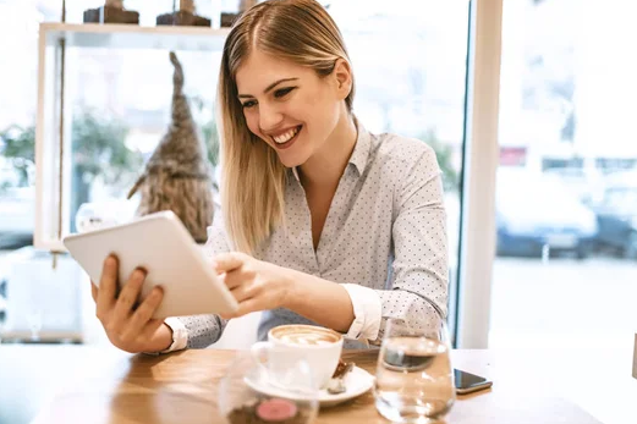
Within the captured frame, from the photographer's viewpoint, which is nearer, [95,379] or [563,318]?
[95,379]

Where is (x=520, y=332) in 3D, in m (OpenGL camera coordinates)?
(0.83, -0.50, -2.62)

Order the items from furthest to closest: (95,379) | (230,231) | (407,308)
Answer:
1. (230,231)
2. (407,308)
3. (95,379)

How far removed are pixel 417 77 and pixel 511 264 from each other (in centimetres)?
96

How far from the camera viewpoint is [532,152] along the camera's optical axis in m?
2.46

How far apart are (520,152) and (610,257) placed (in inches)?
28.2

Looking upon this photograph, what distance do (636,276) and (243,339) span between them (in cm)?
193

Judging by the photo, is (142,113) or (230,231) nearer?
(230,231)

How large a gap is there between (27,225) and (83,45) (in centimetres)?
73

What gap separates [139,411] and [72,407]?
0.10 meters

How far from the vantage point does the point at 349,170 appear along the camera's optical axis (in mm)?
1556

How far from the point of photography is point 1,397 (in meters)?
2.46

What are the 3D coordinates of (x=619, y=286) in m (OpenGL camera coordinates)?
(1.40, -0.35, -2.97)

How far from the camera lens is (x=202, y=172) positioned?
2.17 m

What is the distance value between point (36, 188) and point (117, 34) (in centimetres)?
56

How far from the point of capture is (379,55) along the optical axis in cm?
235

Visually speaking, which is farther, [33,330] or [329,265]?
[33,330]

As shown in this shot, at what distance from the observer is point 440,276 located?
1288 mm

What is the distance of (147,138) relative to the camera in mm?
2349

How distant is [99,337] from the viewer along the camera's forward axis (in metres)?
2.53

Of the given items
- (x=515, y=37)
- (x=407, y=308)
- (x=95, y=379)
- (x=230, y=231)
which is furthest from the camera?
(x=515, y=37)

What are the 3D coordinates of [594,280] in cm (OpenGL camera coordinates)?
(130, -32, -301)

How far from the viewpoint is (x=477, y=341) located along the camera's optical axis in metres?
2.36
